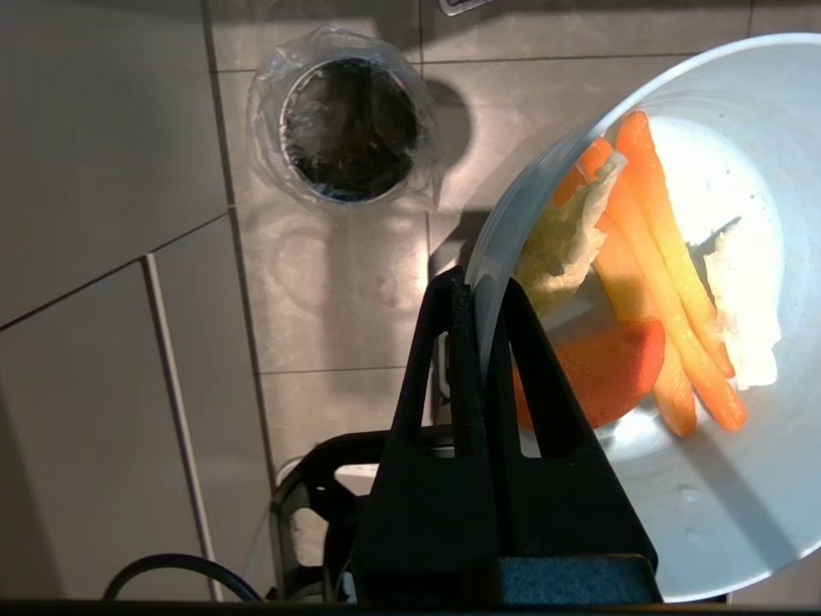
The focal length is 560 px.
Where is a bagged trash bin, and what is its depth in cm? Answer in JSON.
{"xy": [339, 101], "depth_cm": 77.3}
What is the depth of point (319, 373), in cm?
118.7
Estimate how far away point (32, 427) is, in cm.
45.5
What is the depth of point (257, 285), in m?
1.11
